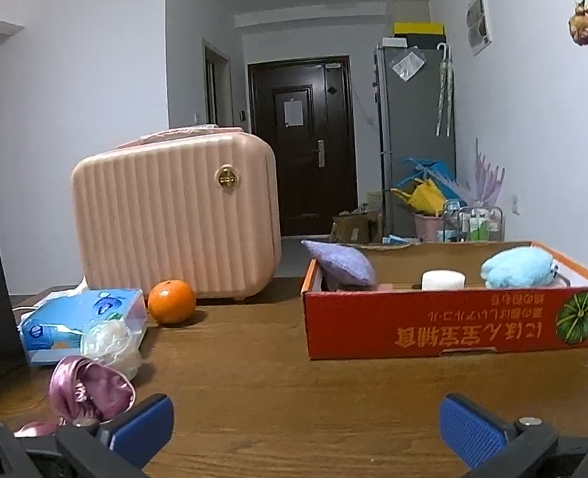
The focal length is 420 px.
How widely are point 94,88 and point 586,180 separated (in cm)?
302.2

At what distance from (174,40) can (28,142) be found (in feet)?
4.641

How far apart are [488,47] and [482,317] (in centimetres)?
213.3

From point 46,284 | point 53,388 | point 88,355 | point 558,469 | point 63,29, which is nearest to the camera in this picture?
point 558,469

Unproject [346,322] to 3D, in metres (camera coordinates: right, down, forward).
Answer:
(0.050, 0.078, 0.387)

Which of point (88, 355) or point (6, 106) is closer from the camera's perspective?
point (88, 355)

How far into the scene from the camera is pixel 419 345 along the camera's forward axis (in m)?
0.383

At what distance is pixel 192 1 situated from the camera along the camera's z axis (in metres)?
3.041

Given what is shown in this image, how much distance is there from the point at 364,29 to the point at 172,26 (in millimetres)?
2560

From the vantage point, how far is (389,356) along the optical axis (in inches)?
15.36

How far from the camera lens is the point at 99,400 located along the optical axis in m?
0.269

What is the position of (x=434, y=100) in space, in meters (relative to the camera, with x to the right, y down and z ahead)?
(1.023, -1.059, 2.887)

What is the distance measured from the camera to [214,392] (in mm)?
354

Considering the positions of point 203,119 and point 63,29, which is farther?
point 203,119

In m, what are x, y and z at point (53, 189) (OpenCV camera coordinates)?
(-1.883, -0.444, 2.892)

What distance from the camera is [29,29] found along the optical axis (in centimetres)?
267.3

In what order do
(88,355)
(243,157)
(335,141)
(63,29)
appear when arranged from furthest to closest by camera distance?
(335,141) → (63,29) → (243,157) → (88,355)

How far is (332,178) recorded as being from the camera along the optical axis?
4.863 m

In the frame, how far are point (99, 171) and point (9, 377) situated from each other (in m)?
0.314

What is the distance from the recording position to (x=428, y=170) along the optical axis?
8.364 feet

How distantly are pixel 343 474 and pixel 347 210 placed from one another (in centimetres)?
475.1

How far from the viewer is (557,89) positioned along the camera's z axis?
126.3 centimetres

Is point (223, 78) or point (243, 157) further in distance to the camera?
point (223, 78)
